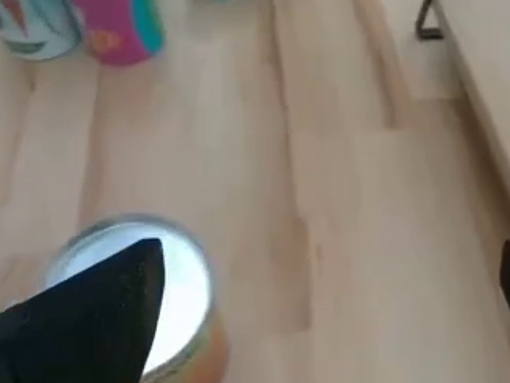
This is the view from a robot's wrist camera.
1. Advance the TCP 40 mm along its approach direction: would it remain short of the silver-topped can near (186,364)?
Yes
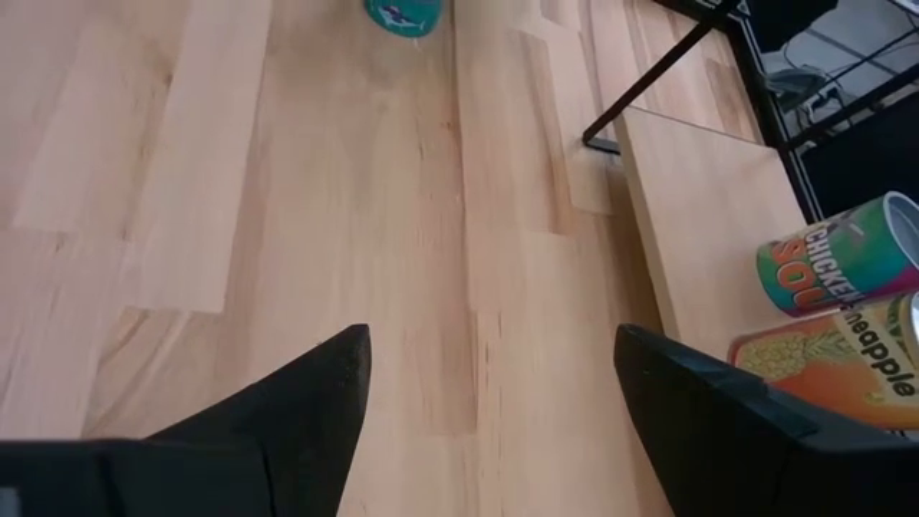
2. Advance the TCP 50 mm along its approach direction: would it remain short of the pineapple can near (837,358)?
Yes
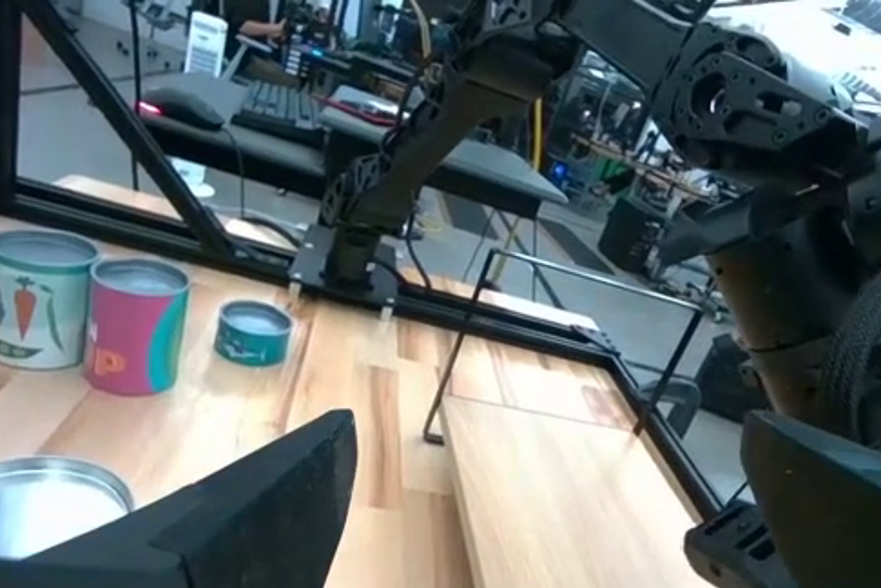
3. Advance the TCP 400 mm along its approach direction: would it remain short of the can near (42,262)?
No
